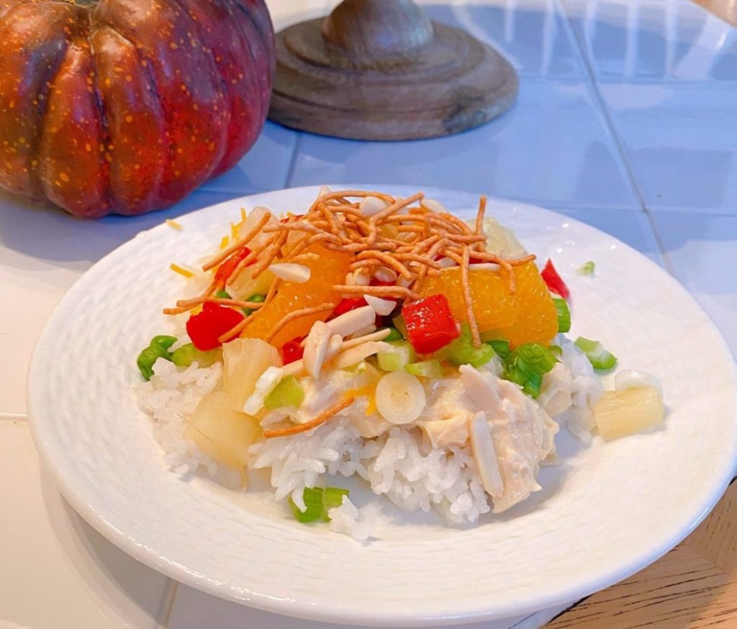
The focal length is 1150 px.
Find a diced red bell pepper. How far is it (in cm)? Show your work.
Location: (430, 323)
Endpoints: (426, 296), (432, 351)
Size in the image = √((432 - 426)² + (351 - 296)²) = 55 px
True size ≈ 1.6 cm
Distance from the camera = focal length × true size / size in the image = 1150 × 1.6 / 55 = 33.5 cm
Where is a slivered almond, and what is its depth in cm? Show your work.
Location: (486, 455)
Endpoints: (476, 413), (495, 497)
Size in the image = √((495 - 476)² + (497 - 413)²) = 86 px
True size ≈ 2.5 cm
Distance from the camera = focal length × true size / size in the image = 1150 × 2.5 / 86 = 33.4 cm
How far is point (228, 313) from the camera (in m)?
0.358
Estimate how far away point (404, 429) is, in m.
0.346
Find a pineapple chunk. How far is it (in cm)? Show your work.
Location: (222, 430)
Endpoints: (196, 405), (248, 458)
Size in the image = √((248 - 196)² + (458 - 405)²) = 74 px
True size ≈ 2.2 cm
Distance from the camera = focal length × true size / size in the image = 1150 × 2.2 / 74 = 34.2 cm
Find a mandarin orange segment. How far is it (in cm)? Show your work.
Location: (502, 304)
Endpoints: (425, 280), (556, 319)
Size in the image = √((556 - 425)² + (319 - 280)²) = 137 px
True size ≈ 4.2 cm
Distance from the camera = focal length × true size / size in the image = 1150 × 4.2 / 137 = 35.3 cm
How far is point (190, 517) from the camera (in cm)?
31.0
